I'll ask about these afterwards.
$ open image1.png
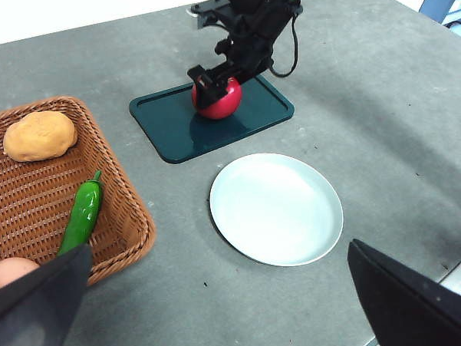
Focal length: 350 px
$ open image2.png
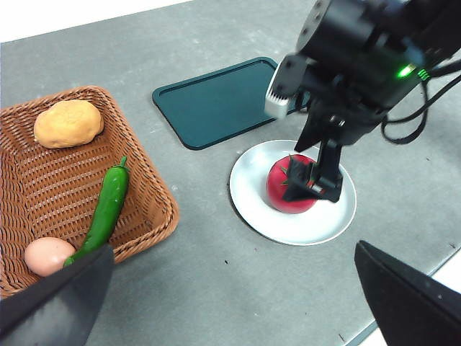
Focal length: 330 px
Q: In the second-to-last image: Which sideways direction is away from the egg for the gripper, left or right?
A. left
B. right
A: B
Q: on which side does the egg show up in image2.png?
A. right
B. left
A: B
